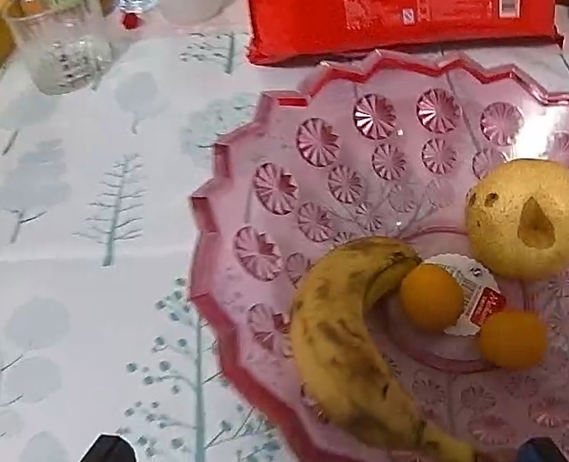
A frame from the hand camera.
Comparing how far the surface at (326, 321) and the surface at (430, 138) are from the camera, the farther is the surface at (430, 138).
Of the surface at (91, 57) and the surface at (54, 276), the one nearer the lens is the surface at (54, 276).
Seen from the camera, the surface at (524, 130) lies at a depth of 30.8 cm.
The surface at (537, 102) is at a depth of 30.0 cm.
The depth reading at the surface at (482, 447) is 19.9 cm.
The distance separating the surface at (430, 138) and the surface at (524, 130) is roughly 6.4 cm.
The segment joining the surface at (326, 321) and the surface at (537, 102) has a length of 21.2 cm.
